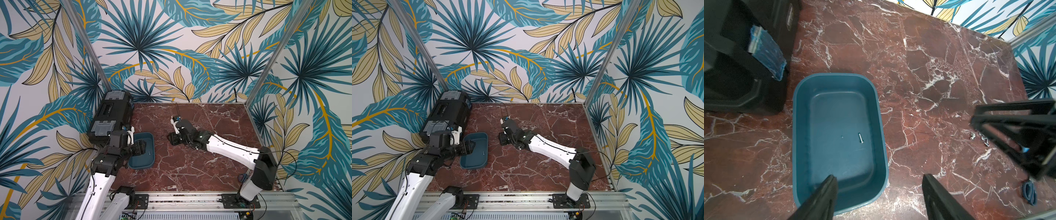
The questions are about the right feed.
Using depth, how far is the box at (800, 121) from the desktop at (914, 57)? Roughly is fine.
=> About 387 mm.
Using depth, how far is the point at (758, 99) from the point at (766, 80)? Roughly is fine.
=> About 31 mm.
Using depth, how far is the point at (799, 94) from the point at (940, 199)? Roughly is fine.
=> About 270 mm.
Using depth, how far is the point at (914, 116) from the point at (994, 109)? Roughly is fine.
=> About 204 mm.
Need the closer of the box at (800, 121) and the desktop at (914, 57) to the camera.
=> The box.
